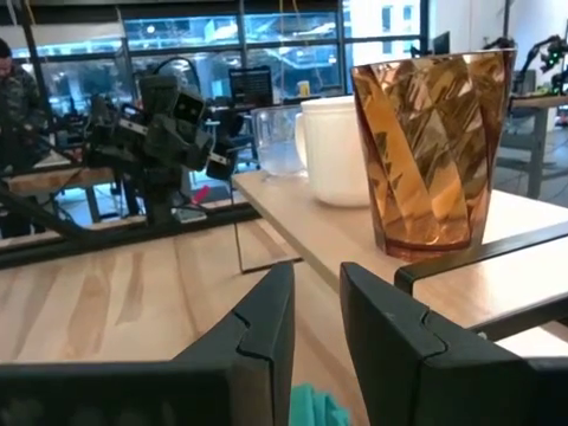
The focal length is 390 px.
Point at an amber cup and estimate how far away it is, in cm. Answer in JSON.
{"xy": [431, 149], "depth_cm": 20.1}
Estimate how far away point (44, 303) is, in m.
0.53
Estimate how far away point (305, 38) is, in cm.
480.5
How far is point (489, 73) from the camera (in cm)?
18.5
